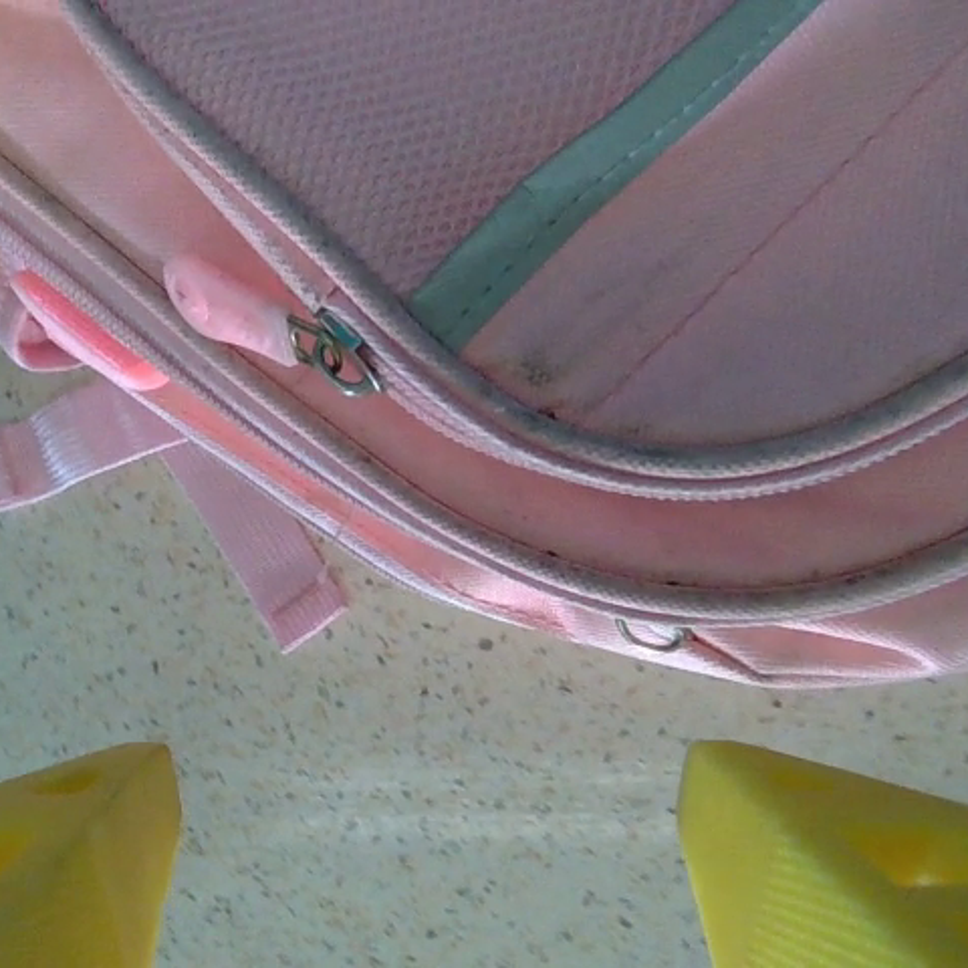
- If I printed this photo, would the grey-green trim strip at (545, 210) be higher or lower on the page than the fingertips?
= Higher.
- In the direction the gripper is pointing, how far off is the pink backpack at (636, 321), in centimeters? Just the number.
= 2.5
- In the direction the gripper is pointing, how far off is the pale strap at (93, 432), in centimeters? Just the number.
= 15.4
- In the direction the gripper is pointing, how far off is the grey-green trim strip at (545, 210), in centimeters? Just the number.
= 3.2
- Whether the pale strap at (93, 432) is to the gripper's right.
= Nope.
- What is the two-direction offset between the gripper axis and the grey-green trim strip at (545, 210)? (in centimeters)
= 1.4 to the right, 6.1 up
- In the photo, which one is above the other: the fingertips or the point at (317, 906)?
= The fingertips.
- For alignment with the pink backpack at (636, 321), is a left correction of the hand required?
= Nope.
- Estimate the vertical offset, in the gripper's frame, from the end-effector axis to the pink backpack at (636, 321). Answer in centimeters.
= 4.9 up
